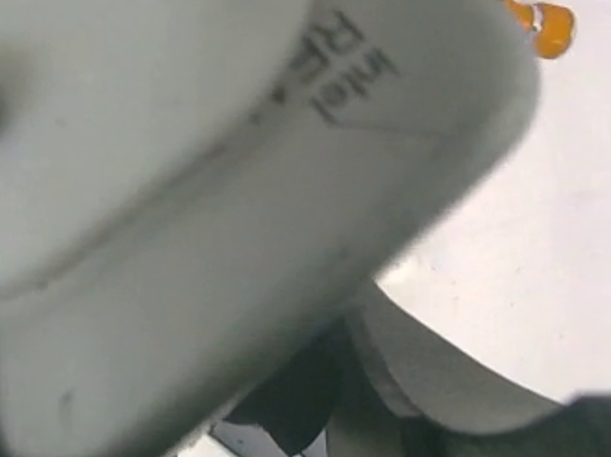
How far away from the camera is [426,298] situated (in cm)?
52.3

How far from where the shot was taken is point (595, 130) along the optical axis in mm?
568

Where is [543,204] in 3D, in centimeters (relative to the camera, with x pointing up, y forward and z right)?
(1.9, 55.5, 17.8)

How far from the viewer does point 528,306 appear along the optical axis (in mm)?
556

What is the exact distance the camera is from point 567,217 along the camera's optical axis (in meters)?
0.56

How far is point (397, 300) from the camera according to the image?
20.30 inches

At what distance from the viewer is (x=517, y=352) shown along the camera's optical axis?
555 mm

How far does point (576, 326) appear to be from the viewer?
574 mm

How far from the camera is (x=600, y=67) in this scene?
0.57m

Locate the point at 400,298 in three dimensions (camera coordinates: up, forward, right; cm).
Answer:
(-4.8, 51.6, 6.6)

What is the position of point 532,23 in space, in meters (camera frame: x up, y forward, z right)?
(0.145, 0.507, 0.159)

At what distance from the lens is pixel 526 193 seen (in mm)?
548
